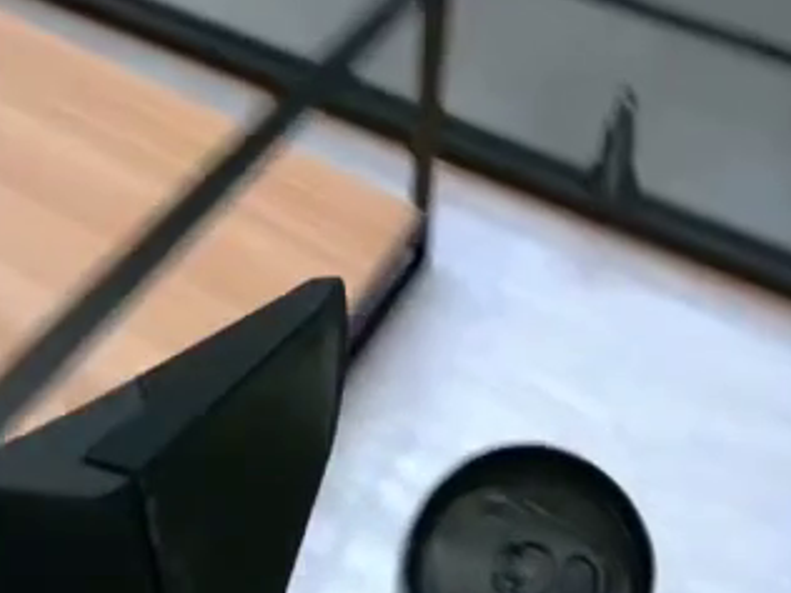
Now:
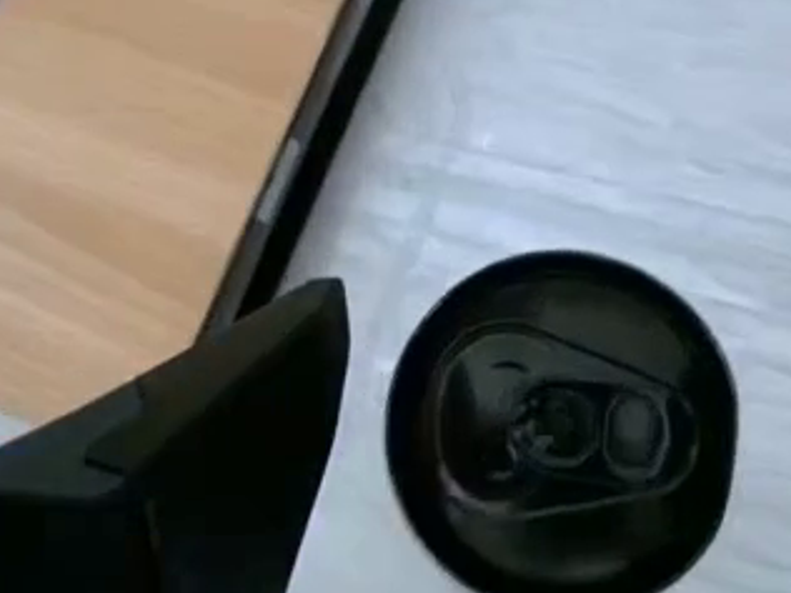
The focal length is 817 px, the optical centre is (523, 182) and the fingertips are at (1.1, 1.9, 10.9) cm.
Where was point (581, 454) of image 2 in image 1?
out of view
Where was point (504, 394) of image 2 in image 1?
[485, 541]
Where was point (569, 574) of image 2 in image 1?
out of view
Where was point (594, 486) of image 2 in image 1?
out of view
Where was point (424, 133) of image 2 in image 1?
[405, 401]
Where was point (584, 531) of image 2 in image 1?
out of view
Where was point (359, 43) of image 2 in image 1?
[368, 319]
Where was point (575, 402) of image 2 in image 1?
[537, 557]
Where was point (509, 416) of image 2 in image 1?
[487, 558]
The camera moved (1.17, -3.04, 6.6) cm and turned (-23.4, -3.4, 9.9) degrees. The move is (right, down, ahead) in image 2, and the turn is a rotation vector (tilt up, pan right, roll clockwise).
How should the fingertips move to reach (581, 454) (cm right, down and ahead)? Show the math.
Match in image 1: out of view, so can't triangulate
Estimated depth ~ 12.5 cm
Right of the camera = (x - centre x) * depth / focal length = (581 - 523) * 12.5 / 817 = 0.9 cm
Down from the camera = (y - centre y) * depth / focal length = (454 - 182) * 12.5 / 817 = 4.2 cm
Offset = (right, down, depth) - fingertips = (0.9, 4.2, 12.5) - (1.1, 1.9, 10.9) = (-0.2, 2.3, 1.6) cm
Between the fingers? no
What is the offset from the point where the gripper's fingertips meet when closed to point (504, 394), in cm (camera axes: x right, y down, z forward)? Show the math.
Match in image 1: (485, 541)
Lens distortion: small
With the camera's turn undone = (485, 541) rotated by (23.4, 3.4, -9.9) degrees = (565, 185)
Shift in y = 185 - 394 = -209 px
Pixels from centre = 185 - 182 = 3 px
Depth = (focal length * move down - pixels from centre * move ahead) / shift = (817 * (-3.04) - 3 * 6.6) / (-209) = (-2483.68 - 19.8) / (-209) = -2503.48 / (-209) = 12.0 cm
Right of the camera = (x - centre x) * depth / focal length = (504 - 523) * 12.0 / 817 = -0.3 cm
Down from the camera = (y - centre y) * depth / focal length = (394 - 182) * 12.0 / 817 = 3.1 cm
Offset = (right, down, depth) - fingertips = (-0.3, 3.1, 12.0) - (1.1, 1.9, 10.9) = (-1.4, 1.2, 1.1) cm
Between the fingers? maybe
